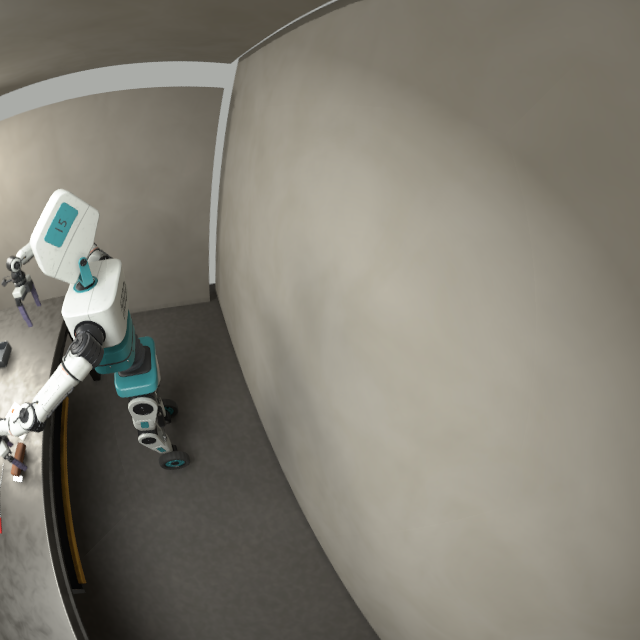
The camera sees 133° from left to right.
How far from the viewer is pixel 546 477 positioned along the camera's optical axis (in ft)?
0.930

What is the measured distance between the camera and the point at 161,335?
2236 millimetres

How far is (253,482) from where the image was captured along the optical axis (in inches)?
60.46

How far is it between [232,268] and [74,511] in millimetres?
2118

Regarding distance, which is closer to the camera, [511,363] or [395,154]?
[511,363]

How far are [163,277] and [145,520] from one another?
6.683ft

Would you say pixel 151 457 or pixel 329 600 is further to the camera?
pixel 151 457

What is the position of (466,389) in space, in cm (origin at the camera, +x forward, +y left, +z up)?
(43.3, -26.2, -12.4)

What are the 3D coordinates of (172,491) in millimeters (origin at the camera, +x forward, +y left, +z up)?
(1327, 934, -1086)

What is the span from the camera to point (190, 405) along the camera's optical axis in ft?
6.008

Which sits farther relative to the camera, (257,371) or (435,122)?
(257,371)

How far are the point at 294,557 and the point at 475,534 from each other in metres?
1.345

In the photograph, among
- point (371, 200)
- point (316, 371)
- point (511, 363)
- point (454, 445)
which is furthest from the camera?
point (316, 371)

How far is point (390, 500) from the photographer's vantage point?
0.663 metres

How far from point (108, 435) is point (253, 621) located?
1.549m

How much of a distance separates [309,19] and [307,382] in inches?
57.34

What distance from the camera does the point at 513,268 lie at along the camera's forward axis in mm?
330

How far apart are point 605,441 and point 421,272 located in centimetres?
43.8

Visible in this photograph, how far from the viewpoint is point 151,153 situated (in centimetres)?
151.8

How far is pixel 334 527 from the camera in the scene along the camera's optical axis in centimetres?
105.8

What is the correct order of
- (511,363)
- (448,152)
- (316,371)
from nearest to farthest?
1. (511,363)
2. (448,152)
3. (316,371)

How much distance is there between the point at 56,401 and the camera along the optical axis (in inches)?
20.63

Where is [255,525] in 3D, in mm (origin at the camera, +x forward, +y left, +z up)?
(1319, 394, -1255)
